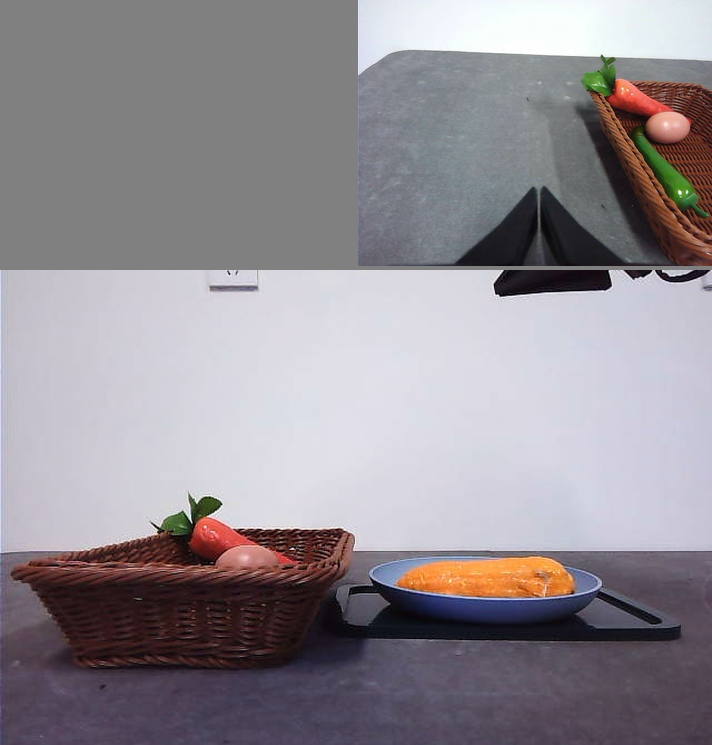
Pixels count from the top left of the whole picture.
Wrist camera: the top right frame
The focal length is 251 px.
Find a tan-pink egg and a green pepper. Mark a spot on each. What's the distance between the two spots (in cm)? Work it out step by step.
Tan-pink egg: pixel (667, 127), depth ≈ 33.4 cm
Green pepper: pixel (665, 174), depth ≈ 25.8 cm
Difference in the image plane ≈ 6.5 cm
Depth difference = 33.4 - 25.8 = 7.6 cm
Total distance = √(difference in the image plane² + depth difference²) = √(6.5² + 7.6²) = 10.0 cm
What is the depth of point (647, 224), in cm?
25.6
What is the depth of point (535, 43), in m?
0.71
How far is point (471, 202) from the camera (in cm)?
26.5
